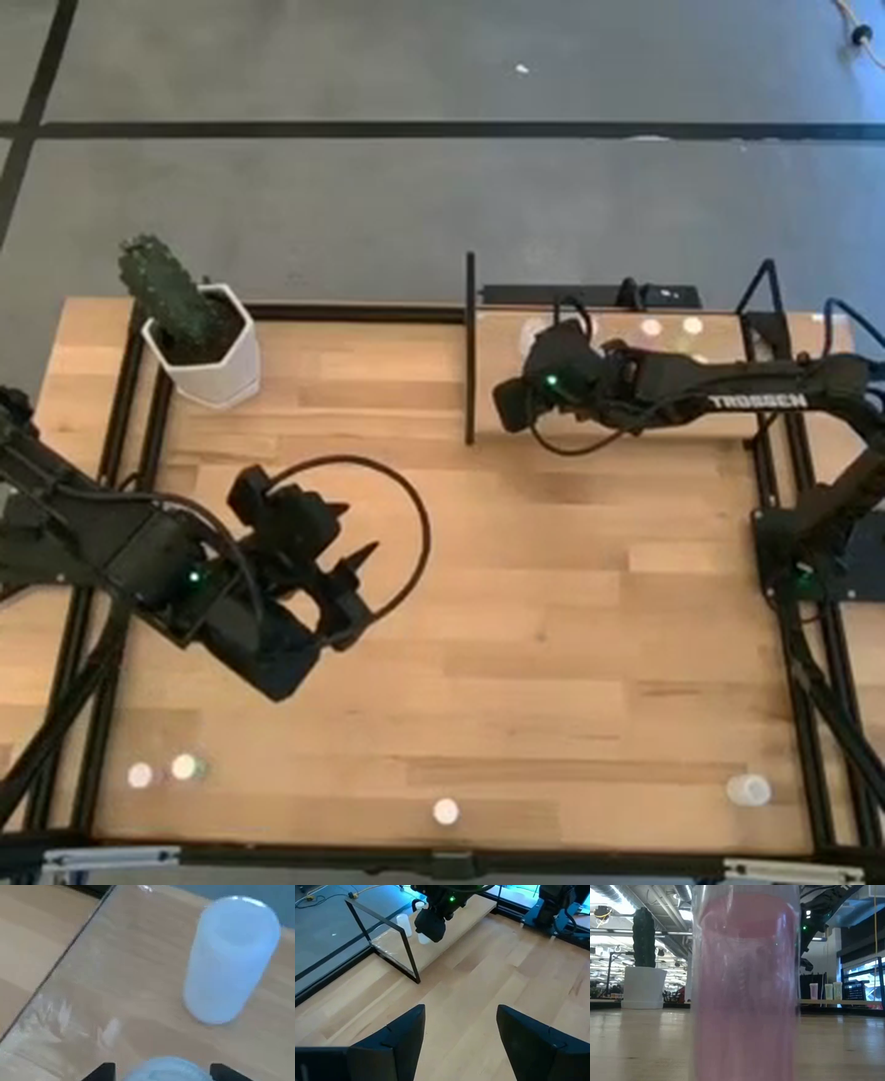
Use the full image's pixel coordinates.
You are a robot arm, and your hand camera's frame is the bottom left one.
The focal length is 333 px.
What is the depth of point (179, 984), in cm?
18.6
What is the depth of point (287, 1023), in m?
0.173
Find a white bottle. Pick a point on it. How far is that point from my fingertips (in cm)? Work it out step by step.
Where the fingertips would meet: pixel (163, 1080), depth ≈ 10.9 cm
White bottle: pixel (229, 958), depth ≈ 13.0 cm
Forward = object depth - fingertip depth = 13.0 - 10.9 = 2.1 cm
Right of the fingertips ≈ 2.8 cm
Down from the fingertips ≈ -4.5 cm
Straight-line distance = √(forward² + right² + down²) = √(2.1² + 2.8² + (-4.5)²) = 5.7 cm
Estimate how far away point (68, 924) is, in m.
0.264
